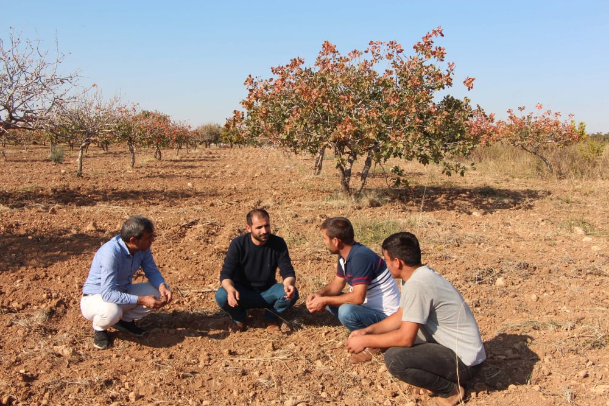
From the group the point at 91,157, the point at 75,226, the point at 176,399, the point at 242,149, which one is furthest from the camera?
the point at 242,149

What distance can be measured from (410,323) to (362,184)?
6.32 metres

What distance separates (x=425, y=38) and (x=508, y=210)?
335 centimetres

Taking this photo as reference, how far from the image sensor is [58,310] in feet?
13.3

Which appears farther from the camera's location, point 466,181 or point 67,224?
point 466,181

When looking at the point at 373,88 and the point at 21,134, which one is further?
the point at 21,134

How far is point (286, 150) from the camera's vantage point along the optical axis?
875 cm

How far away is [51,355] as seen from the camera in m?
3.31

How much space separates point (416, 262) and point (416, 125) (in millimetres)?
5378

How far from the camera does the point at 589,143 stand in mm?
13320

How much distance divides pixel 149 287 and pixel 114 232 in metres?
3.02

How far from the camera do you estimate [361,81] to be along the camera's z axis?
8.30 m

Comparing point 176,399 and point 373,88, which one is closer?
point 176,399

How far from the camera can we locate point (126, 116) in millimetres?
17656

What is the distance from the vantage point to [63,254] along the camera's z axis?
539cm

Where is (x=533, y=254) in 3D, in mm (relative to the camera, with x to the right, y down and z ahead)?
(2777, 627, 5668)

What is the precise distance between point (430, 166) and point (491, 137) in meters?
2.83

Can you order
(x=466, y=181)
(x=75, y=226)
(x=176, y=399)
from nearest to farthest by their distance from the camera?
(x=176, y=399), (x=75, y=226), (x=466, y=181)

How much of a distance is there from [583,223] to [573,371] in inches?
183

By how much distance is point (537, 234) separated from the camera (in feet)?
21.5

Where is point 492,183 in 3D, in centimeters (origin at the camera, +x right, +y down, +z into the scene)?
(459, -48, 1143)

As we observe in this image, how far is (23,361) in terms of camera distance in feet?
10.6

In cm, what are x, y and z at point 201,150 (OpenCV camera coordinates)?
(-712, -365, 3228)
